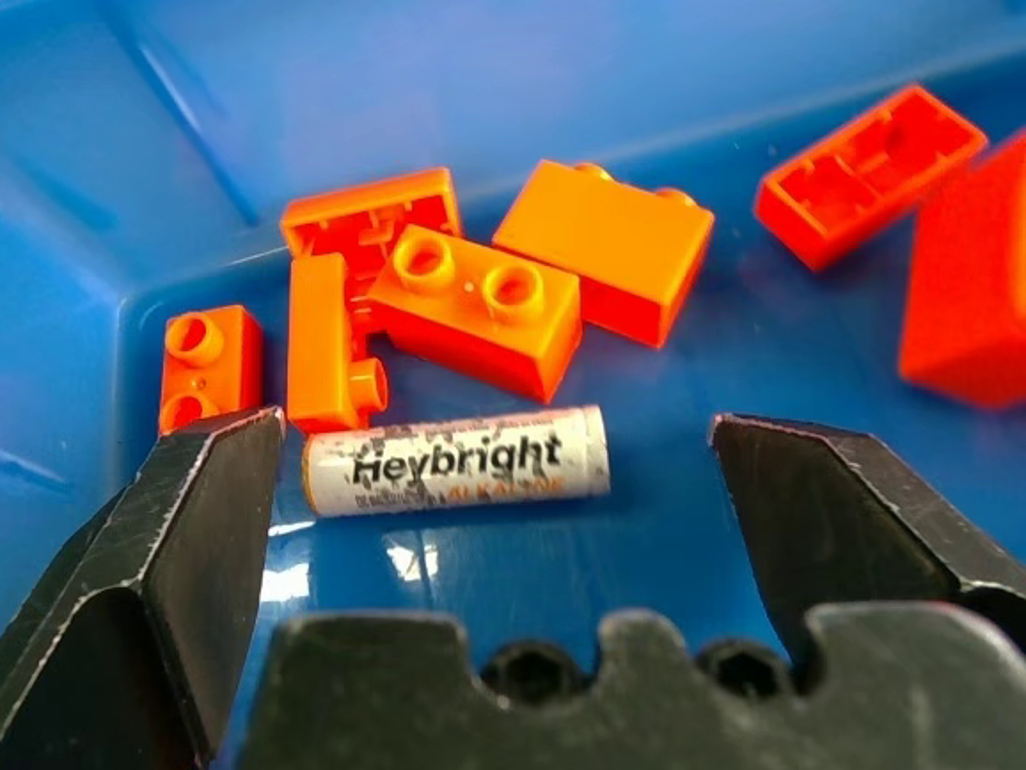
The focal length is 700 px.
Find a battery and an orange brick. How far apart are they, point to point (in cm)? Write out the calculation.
Battery: at (551, 453), depth: about 11.9 cm
Orange brick: at (471, 307), depth: about 12.2 cm
Difference in the image plane: about 2.9 cm
Depth difference = 12.2 - 11.9 = 0.3 cm
Total distance = sqrt(difference in the image plane^2 + depth difference^2) = sqrt(2.9^2 + 0.3^2) = 2.9 cm
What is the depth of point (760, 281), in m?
0.14
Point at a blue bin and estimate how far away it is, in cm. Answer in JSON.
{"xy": [105, 151], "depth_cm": 12.8}
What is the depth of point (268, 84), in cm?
12.2
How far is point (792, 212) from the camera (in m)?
0.13
